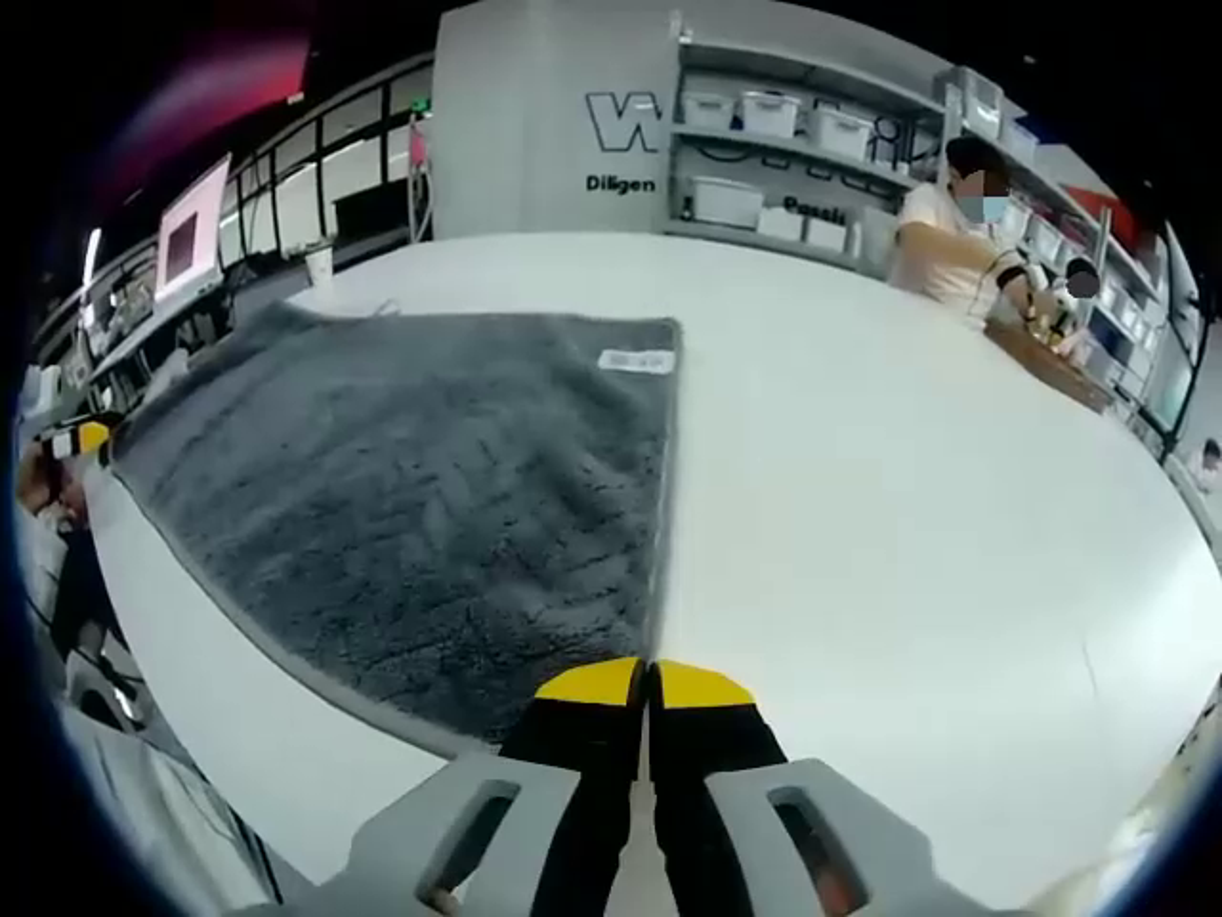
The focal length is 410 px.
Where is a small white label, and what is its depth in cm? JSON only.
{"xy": [636, 358], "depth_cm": 28.5}
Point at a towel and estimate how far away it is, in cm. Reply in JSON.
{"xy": [421, 497], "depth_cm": 16.9}
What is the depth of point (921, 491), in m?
0.192
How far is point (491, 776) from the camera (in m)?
0.054
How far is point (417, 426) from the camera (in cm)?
21.2
